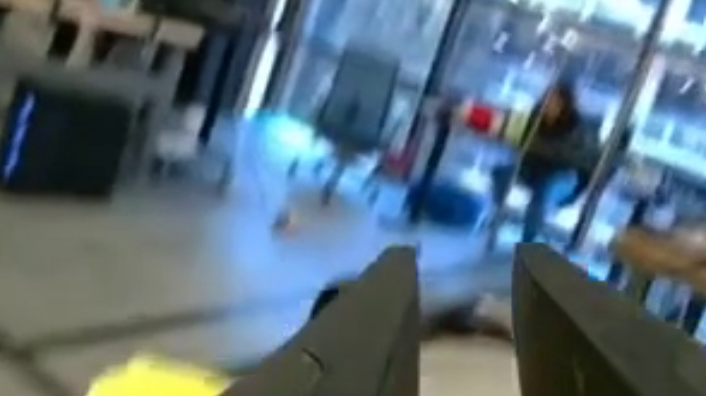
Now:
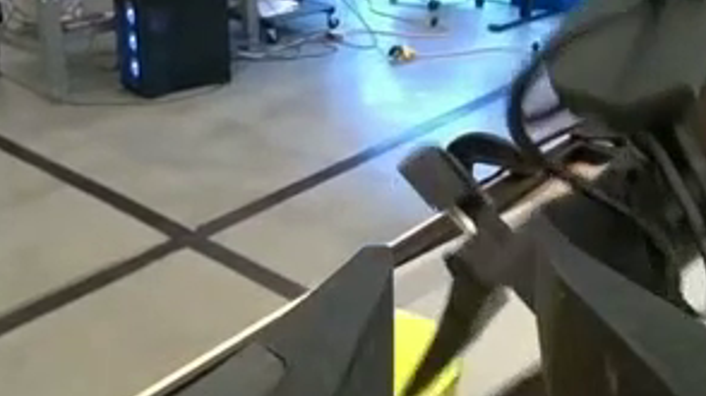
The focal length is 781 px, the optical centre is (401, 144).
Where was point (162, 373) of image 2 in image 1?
out of view
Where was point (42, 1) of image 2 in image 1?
out of view
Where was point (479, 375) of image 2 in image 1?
out of view
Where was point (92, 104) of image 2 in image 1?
out of view
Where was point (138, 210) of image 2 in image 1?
out of view
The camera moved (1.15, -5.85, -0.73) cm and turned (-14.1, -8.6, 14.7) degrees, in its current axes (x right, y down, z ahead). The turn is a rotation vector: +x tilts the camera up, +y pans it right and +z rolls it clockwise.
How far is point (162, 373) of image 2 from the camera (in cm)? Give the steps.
Match in image 1: out of view, so can't triangulate
Estimated depth ≈ 182.8 cm
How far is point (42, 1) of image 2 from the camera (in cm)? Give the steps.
Match in image 1: out of view, so can't triangulate
Estimated depth ≈ 338.8 cm
